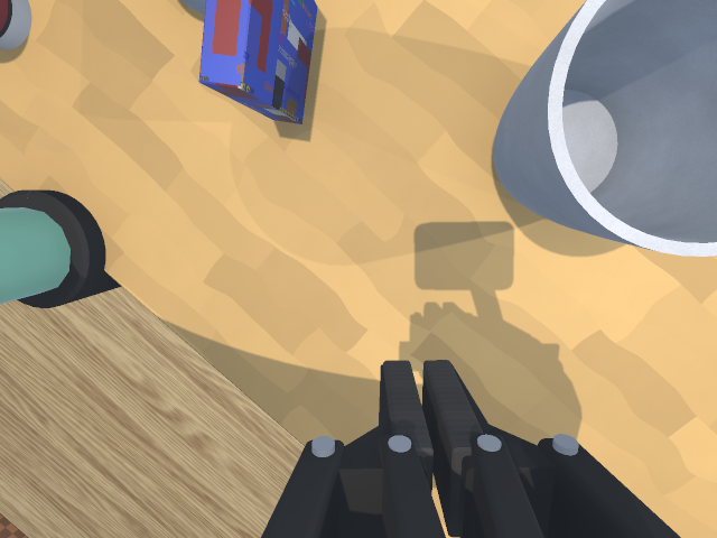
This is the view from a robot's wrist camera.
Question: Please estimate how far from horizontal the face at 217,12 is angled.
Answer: 0 deg

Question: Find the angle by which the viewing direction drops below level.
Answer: 77 deg

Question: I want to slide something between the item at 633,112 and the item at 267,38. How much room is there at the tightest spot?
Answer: 0.12 m

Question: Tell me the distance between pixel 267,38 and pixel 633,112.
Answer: 0.21 m

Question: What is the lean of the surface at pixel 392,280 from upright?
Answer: 90 deg

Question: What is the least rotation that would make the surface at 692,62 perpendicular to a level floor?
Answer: 2 deg

